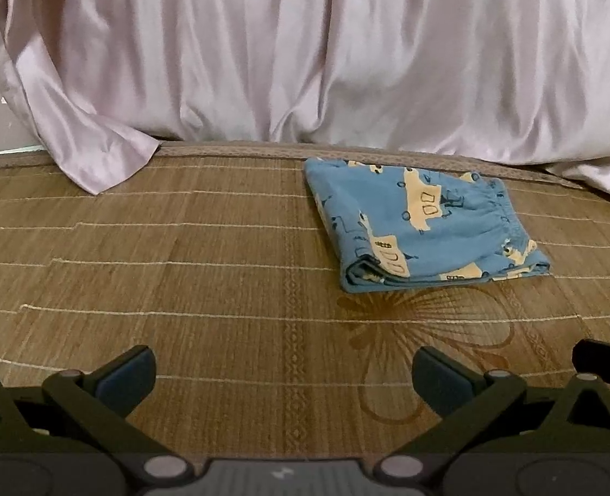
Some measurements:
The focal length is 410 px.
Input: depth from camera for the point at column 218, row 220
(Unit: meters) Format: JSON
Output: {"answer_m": 0.388}
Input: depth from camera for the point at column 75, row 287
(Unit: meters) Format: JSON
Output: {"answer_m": 0.291}
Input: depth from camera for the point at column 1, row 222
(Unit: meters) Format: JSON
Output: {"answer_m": 0.356}
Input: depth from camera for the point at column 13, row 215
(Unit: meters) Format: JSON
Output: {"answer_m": 0.367}
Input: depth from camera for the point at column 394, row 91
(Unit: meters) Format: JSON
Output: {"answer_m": 0.496}
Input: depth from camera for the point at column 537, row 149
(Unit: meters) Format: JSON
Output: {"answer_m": 0.520}
